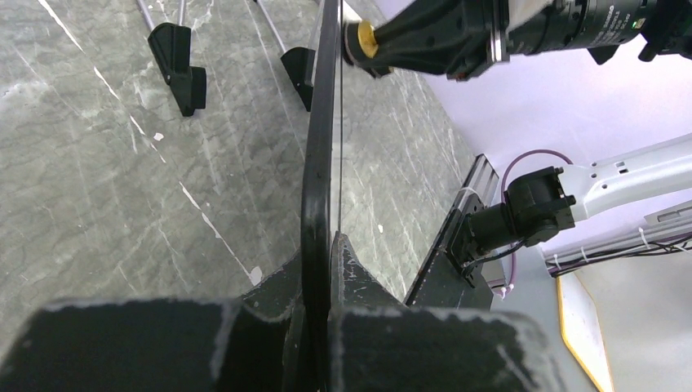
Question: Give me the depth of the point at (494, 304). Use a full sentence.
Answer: From where the picture was taken, the point at (494, 304) is about 52.5 cm away.

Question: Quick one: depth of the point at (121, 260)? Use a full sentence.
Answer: The z-distance from the camera to the point at (121, 260) is 21.0 cm.

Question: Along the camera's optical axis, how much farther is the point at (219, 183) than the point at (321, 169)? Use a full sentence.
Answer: Taking the point at (321, 169) as the reference, the point at (219, 183) is farther away by 18.4 cm.

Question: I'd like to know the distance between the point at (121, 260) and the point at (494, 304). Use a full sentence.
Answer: The point at (121, 260) and the point at (494, 304) sit about 49.3 cm from each other.

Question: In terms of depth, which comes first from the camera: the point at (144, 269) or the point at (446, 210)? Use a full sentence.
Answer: Checking the point at (144, 269) against the point at (446, 210), the one with less depth is the point at (144, 269).

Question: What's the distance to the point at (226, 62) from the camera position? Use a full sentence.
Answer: The range from the camera to the point at (226, 62) is 33.9 cm.

